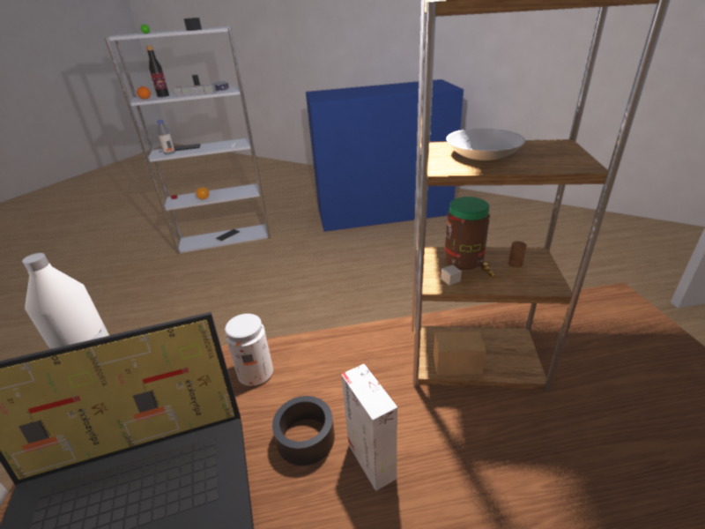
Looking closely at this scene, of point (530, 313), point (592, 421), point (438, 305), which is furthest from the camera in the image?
point (438, 305)

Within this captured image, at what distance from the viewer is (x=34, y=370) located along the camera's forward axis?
0.599 m

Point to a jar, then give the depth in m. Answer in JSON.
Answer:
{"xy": [248, 349], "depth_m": 0.753}

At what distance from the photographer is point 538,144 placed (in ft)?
2.131

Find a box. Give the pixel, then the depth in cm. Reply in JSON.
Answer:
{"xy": [371, 426], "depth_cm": 54.5}

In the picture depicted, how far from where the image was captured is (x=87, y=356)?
24.18 inches

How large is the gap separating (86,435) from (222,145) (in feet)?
6.352

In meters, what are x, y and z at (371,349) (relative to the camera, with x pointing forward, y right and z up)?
(0.875, 0.040, -0.180)

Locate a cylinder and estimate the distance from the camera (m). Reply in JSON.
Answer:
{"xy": [517, 254], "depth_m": 0.706}

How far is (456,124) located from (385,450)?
2183 millimetres

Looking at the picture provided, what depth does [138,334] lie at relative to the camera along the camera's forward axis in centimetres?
62.6

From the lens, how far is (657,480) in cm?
61.7

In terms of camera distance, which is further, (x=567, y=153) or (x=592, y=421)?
(x=592, y=421)

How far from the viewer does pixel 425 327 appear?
2.958ft

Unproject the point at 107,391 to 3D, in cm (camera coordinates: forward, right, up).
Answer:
(64.3, -38.2, -19.8)

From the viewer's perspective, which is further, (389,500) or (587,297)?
(587,297)

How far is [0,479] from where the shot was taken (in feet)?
4.403

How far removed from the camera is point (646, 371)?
30.97 inches

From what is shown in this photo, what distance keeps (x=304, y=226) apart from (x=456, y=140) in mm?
2128

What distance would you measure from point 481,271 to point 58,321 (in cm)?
70.8
